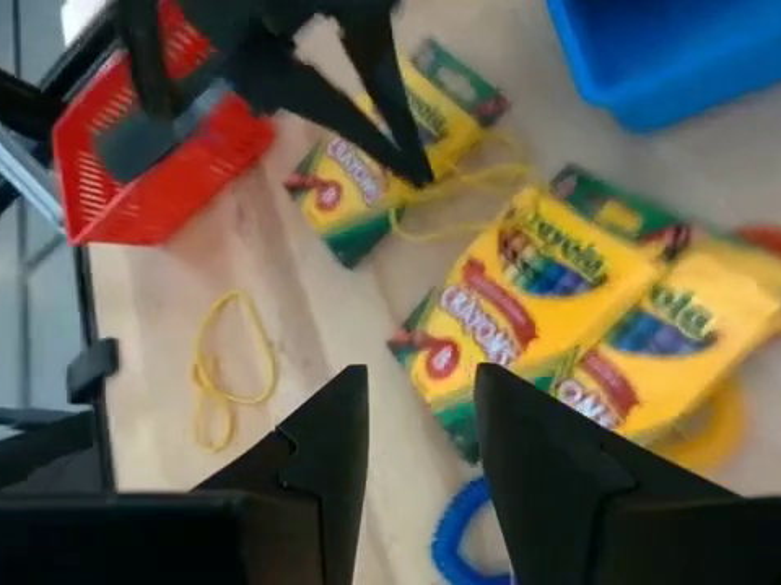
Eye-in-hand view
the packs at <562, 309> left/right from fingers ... 5.9cm right.
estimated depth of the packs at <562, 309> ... 18.9cm.
